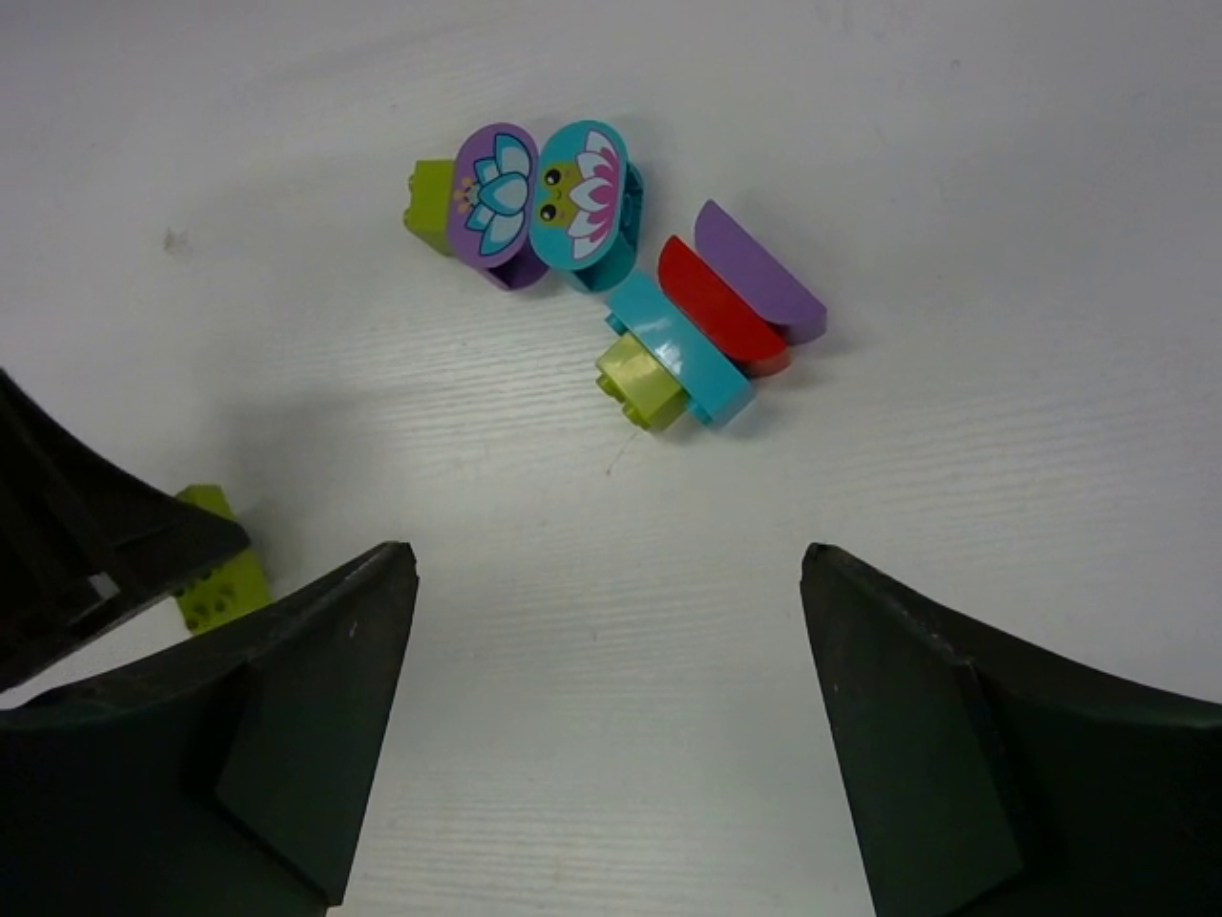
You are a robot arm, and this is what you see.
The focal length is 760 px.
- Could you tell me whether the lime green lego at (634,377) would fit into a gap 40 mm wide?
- yes
